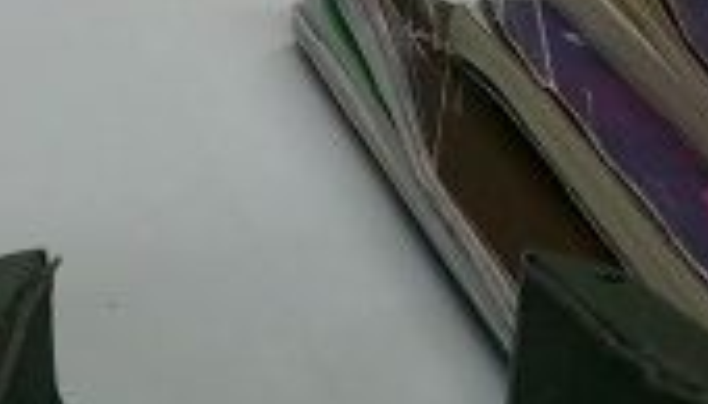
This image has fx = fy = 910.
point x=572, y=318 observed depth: 0.090 m.
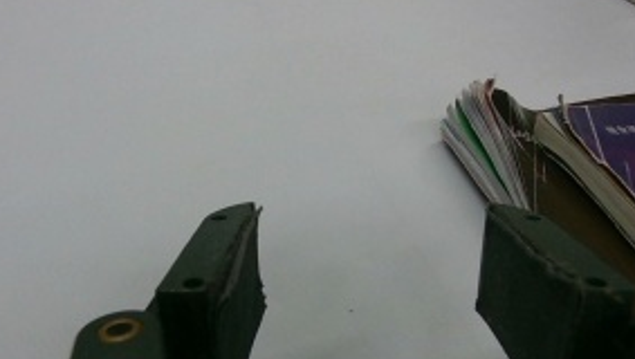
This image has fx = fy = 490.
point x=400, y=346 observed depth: 0.128 m.
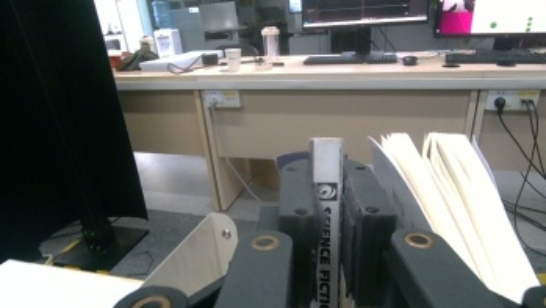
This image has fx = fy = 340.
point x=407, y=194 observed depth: 0.156 m.
